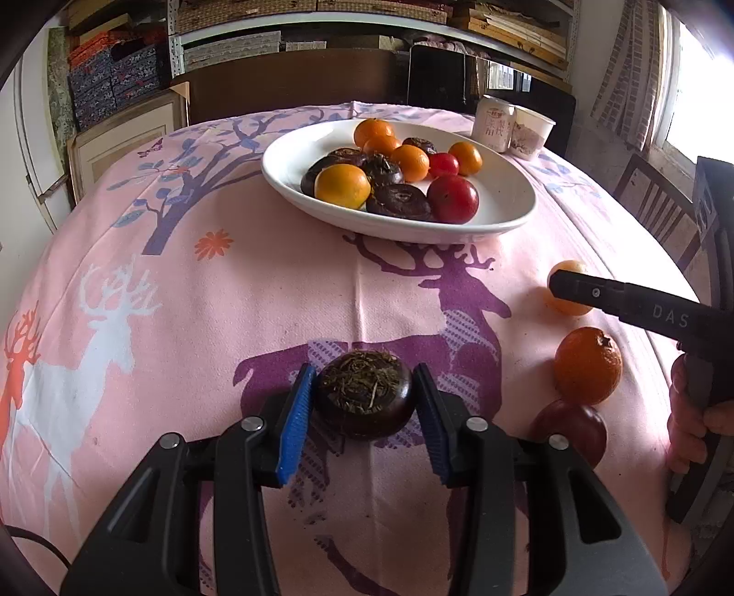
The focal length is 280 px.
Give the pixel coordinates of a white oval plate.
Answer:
(504, 220)

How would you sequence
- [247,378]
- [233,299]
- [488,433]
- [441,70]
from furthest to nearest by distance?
1. [441,70]
2. [233,299]
3. [247,378]
4. [488,433]

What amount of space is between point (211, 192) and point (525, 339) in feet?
0.965

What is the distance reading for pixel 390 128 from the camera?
273 millimetres

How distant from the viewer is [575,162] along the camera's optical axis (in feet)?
3.597

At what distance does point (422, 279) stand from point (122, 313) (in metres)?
0.206

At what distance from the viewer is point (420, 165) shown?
0.227 m

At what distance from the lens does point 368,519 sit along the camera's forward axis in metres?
0.090

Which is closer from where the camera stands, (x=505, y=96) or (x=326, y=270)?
(x=326, y=270)

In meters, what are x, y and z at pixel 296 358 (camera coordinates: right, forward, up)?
(-0.034, 0.137, -0.028)

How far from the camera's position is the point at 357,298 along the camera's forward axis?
16.1cm

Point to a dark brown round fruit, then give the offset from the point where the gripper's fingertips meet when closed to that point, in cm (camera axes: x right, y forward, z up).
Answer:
(363, 401), offset (0.0, -3.1, -0.2)

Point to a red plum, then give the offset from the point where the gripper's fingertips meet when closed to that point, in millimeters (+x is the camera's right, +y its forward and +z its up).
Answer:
[570,429], offset (90, -42, -21)

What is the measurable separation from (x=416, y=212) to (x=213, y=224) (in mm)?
160

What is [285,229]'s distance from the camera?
0.199 metres

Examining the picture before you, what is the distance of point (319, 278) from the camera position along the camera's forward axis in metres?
0.171

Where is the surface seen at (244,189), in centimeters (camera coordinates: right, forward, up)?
(-11.3, 23.6, 10.7)

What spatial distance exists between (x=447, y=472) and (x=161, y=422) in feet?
0.428

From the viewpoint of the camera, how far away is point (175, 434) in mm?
65

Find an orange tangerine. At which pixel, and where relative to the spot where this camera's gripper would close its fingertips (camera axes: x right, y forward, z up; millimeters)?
(586, 364), offset (110, -26, 4)

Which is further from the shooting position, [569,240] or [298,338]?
[569,240]

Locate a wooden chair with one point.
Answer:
(656, 201)
